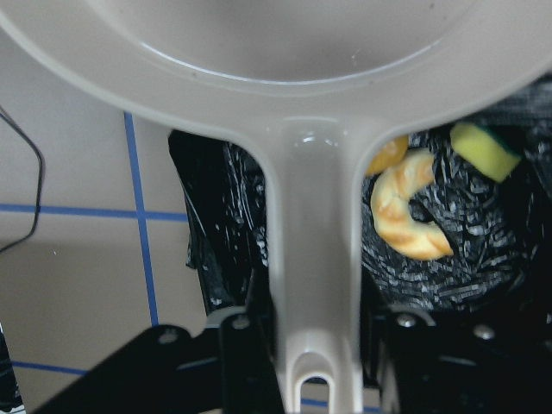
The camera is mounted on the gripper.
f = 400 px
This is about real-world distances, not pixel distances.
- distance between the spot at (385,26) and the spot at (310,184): 3.3 inches.
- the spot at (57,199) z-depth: 18.1 inches.
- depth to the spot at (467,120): 12.9 inches.
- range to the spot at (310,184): 5.4 inches.
